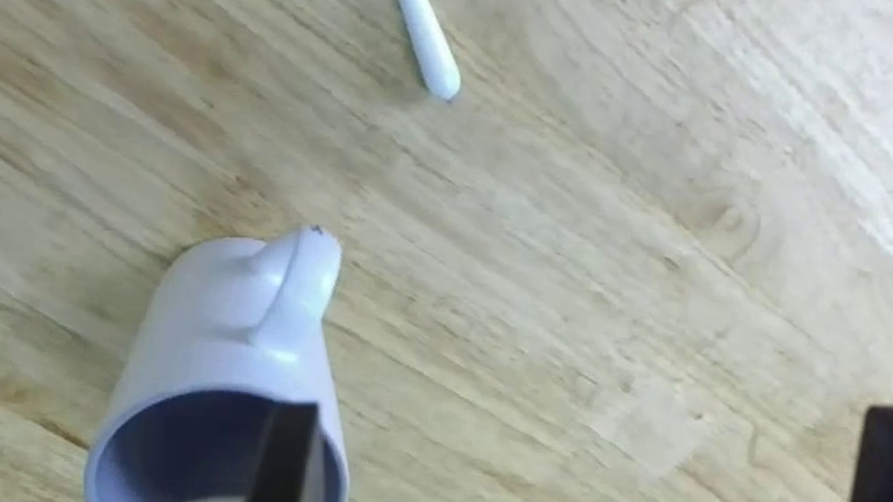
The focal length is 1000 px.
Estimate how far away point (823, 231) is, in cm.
44.8
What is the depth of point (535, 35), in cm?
39.1
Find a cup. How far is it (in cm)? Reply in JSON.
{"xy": [231, 361], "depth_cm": 31.7}
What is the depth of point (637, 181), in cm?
42.5
